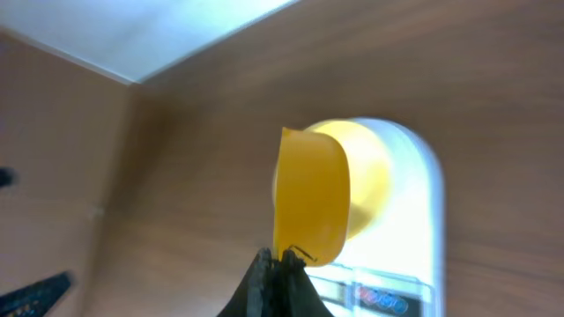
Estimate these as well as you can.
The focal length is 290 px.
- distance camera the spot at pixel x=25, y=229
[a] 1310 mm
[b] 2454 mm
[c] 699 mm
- [c] 699 mm
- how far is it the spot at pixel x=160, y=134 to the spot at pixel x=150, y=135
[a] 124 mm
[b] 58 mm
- [b] 58 mm
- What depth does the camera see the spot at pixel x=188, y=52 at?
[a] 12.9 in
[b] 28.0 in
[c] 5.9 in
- [b] 28.0 in
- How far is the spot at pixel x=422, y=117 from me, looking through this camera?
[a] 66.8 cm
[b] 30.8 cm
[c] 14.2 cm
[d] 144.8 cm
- [b] 30.8 cm
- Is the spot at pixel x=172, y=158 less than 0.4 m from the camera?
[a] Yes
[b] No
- [b] No
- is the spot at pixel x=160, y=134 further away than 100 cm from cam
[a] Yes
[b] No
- [b] No
